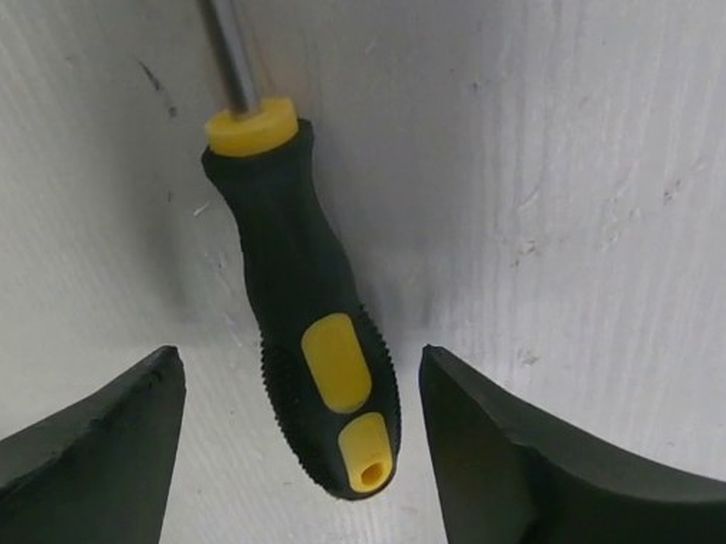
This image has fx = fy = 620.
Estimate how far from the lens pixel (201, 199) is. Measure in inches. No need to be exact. Somewhere near 5 inches.
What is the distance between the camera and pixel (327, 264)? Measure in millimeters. Roughly 123 millimeters.
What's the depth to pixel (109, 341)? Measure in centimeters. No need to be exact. Looks like 16 centimeters.
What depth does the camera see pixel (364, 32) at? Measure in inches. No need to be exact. Somewhere near 4 inches.
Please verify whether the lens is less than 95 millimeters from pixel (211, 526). No.
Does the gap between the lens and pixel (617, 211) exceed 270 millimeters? No.
